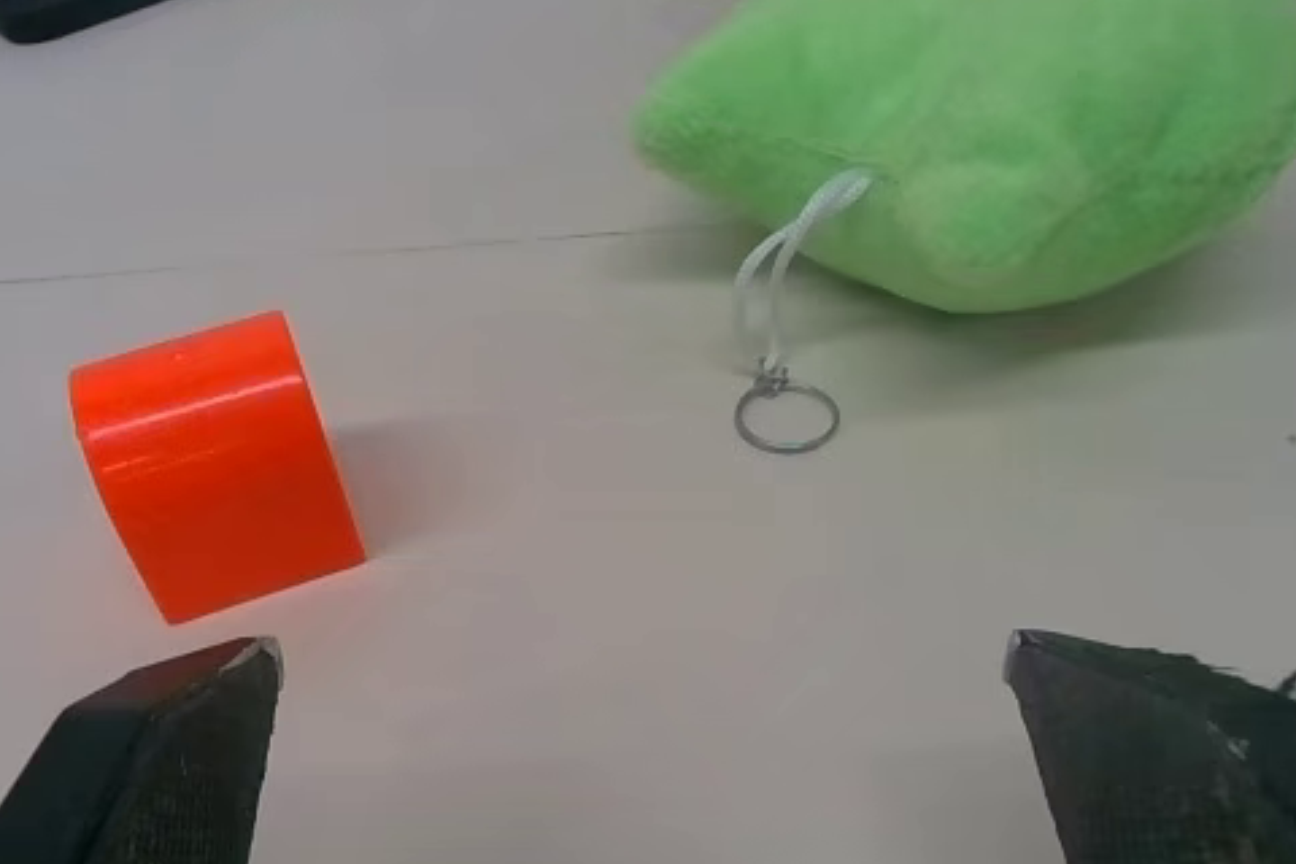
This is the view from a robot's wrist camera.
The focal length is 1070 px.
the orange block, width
3.4 centimeters

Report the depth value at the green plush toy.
15.9 centimeters

